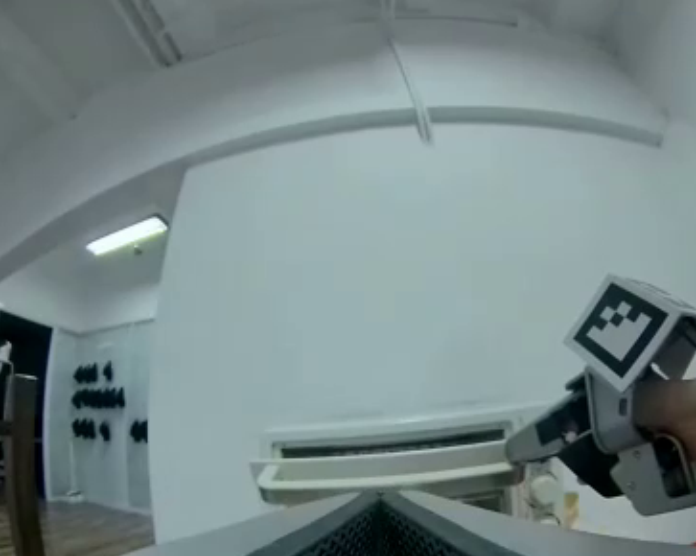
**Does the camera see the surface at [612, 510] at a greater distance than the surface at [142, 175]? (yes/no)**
No

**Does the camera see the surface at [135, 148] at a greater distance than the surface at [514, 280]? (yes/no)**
Yes

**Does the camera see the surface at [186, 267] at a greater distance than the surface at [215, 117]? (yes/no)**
No

